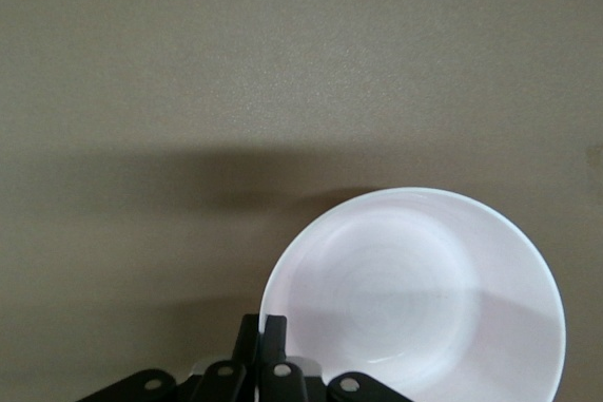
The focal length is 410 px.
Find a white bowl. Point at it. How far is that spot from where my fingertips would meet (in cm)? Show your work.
Where the fingertips would meet: at (263, 339), depth ≈ 16.4 cm
White bowl: at (413, 288), depth ≈ 18.8 cm
Ahead = object depth - fingertip depth = 18.8 - 16.4 = 2.4 cm
Right of the fingertips ≈ 6.8 cm
Down from the fingertips ≈ -1.4 cm
Total distance = √(ahead² + right² + down²) = √(2.4² + 6.8² + (-1.4)²) = 7.3 cm
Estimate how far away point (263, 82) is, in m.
0.172
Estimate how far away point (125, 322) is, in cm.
18.8
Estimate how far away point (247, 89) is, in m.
0.172
